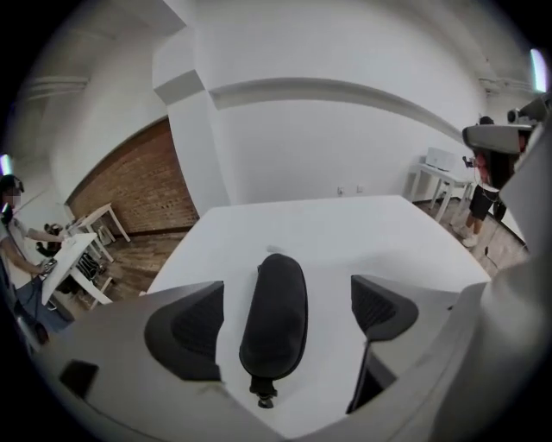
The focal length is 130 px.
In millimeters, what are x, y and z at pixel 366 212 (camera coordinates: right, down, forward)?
(286, -20, 387)

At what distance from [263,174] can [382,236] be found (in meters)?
1.124

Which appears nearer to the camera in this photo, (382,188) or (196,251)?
(196,251)

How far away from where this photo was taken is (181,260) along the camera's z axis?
302 mm

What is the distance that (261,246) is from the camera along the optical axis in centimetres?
32.3

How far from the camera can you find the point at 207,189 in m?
1.056

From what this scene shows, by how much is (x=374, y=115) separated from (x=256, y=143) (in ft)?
4.081

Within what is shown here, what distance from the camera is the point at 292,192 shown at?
1.342 m

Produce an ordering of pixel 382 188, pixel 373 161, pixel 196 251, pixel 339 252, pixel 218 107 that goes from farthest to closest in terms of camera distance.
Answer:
pixel 382 188 > pixel 373 161 > pixel 218 107 > pixel 196 251 > pixel 339 252

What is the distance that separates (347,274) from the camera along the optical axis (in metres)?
0.234

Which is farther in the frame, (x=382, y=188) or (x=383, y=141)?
(x=382, y=188)

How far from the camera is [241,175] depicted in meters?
1.198

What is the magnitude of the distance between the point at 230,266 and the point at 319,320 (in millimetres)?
215

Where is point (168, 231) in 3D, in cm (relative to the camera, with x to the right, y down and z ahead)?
(-148.8, 17.3, 142.5)

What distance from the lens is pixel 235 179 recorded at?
1210 mm

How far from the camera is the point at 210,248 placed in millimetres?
333

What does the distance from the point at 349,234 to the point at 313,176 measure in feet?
3.504

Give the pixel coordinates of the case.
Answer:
(274, 312)
